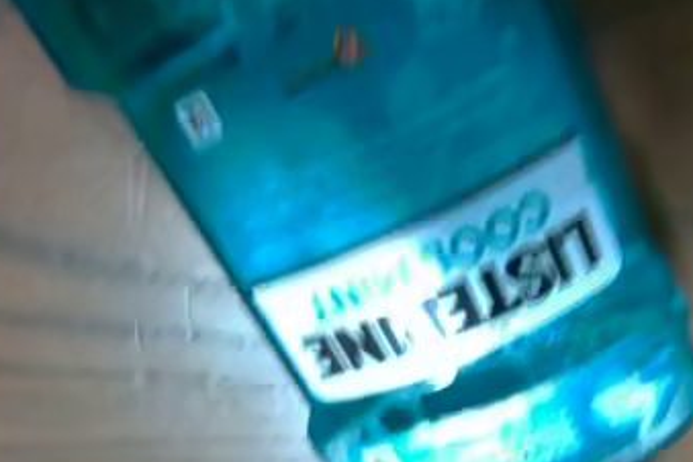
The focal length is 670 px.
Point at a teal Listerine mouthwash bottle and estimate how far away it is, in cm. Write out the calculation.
Pixel: (418, 225)
Endpoints: (265, 328), (601, 99)
Span in pixels = sqrt((601 - 265)^2 + (328 - 99)^2) = 407 px
Real span: about 6.5 cm
Depth = focal length * real span / span in pixels = 670 * 6.5 / 407 = 10.7 cm
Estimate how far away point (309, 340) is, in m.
0.109
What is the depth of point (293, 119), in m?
0.093
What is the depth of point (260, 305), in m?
0.109
